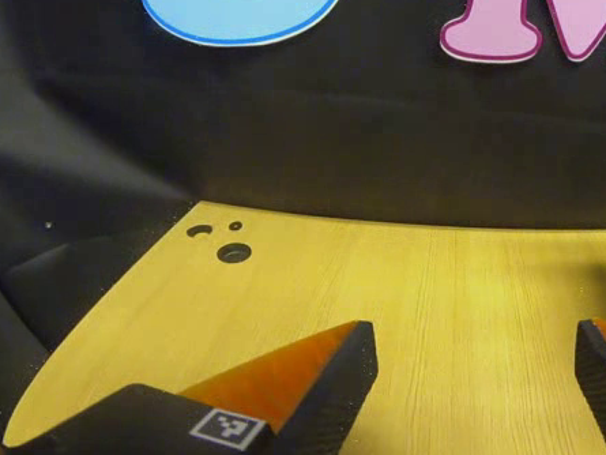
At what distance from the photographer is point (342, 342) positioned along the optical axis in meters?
0.146

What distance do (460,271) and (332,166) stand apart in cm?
24.1

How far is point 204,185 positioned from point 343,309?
35.0 centimetres

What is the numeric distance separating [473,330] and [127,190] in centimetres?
62.3

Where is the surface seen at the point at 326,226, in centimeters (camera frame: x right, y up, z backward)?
(3.7, 0.1, -69.7)

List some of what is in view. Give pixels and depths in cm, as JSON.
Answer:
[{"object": "light wooden desktop", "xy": [441, 339], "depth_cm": 46.2}]

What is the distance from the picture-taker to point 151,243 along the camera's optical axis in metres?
0.718

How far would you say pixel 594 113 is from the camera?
41.8 cm

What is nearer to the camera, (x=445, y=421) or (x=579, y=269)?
(x=445, y=421)

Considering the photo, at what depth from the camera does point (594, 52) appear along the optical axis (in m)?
0.365

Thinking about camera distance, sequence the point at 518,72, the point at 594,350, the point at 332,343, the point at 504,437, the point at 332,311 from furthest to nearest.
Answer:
the point at 332,311 > the point at 518,72 > the point at 504,437 > the point at 332,343 > the point at 594,350

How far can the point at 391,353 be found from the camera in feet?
1.502

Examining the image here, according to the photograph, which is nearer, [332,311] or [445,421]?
[445,421]

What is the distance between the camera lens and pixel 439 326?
18.92 inches

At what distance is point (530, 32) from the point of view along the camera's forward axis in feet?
1.234

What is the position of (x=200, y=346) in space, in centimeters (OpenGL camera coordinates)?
(-13.2, -16.2, -50.0)

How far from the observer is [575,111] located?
1.399 feet

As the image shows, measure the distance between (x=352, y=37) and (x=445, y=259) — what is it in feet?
1.170
